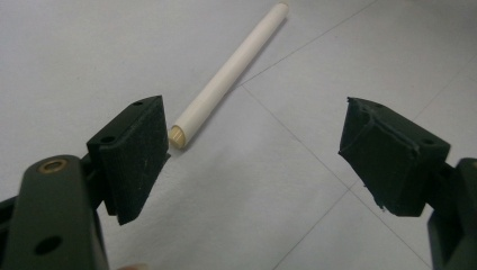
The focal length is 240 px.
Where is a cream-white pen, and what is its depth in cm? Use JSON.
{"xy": [225, 79], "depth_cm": 15.5}
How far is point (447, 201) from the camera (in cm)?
6.5
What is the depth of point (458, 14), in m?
0.221
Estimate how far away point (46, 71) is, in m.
0.159
